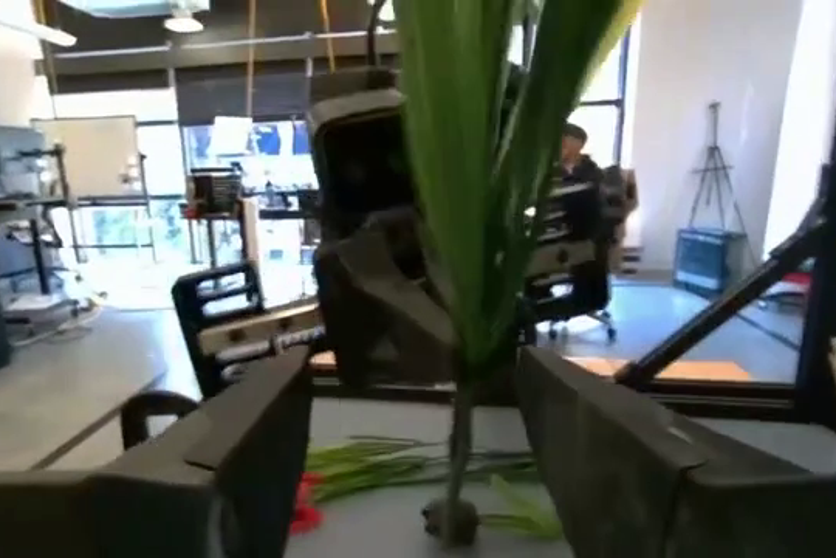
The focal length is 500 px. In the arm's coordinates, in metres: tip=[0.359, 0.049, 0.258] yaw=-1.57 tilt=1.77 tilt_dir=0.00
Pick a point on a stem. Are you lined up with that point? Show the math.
Stem: at (465, 264)
Where the gripper would land if lowered straight down: (415, 371)
Gap right in the picture ≈ 0.013 m
Gap up in the picture ≈ 0.011 m
Picture right, in the arm's axes = (cos(yaw), sin(yaw)) = (cos(-1.57), sin(-1.57)) = (0.001, -1.000)
Picture up, in the arm's axes = (-sin(yaw), cos(yaw)) = (1.000, 0.001)
Move = gap right * picture right + gap up * picture up = 0.013 * (0.001, -1.000) + 0.011 * (1.000, 0.001) = (0.011, -0.013) m
New position = tip + move = (0.359, 0.049) + (0.011, -0.013) = (0.370, 0.036) m
Distance to move = sqrt(0.011^2 + (-0.013)^2) = 0.017 m
Lined up (within 0.02 m)? 0.017 < 0.02, so yes
